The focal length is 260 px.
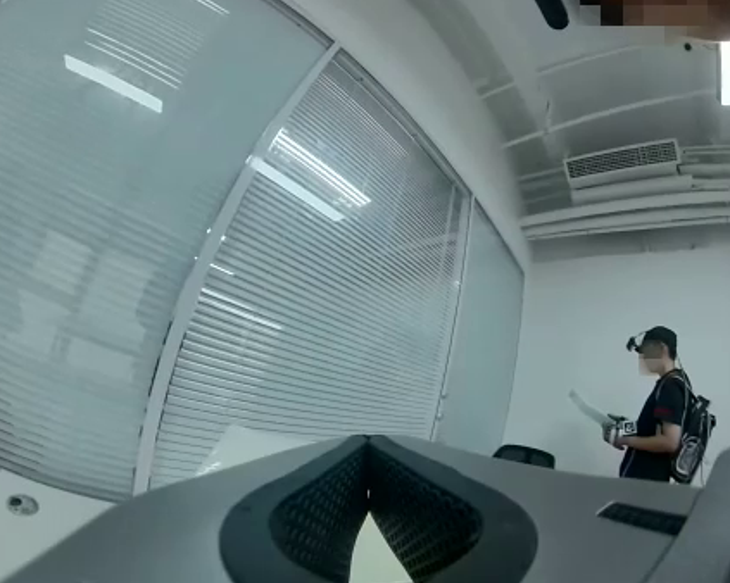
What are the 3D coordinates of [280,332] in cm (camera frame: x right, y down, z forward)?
(-22.3, 10.6, 66.1)

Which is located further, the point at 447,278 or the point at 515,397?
the point at 515,397

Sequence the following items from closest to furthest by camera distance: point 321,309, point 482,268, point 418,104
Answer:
point 321,309 → point 418,104 → point 482,268

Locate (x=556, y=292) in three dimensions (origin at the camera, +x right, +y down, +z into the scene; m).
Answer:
(1.624, -0.013, 1.927)

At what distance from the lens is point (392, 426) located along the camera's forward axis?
90.6 cm

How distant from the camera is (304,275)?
72.2cm

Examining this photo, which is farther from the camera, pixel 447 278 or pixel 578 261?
pixel 578 261

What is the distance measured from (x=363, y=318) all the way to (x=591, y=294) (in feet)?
6.774

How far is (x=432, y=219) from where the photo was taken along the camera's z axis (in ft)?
3.836

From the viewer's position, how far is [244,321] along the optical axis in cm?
60.2

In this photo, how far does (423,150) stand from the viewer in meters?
1.181

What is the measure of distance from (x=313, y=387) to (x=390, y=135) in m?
1.023

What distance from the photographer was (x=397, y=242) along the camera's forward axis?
993mm

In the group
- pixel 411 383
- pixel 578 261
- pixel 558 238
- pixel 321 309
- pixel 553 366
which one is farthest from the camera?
pixel 558 238

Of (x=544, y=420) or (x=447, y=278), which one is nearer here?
(x=447, y=278)

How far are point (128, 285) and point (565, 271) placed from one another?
2718 millimetres

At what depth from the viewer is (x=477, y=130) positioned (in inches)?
63.75

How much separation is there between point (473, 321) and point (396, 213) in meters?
0.757

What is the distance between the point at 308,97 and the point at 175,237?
24.59 inches

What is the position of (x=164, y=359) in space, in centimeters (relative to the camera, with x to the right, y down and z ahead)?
(-42.1, 13.8, 45.6)

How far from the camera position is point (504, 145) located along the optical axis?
1.761 m

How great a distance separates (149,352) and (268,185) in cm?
50.5

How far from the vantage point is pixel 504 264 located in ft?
5.741
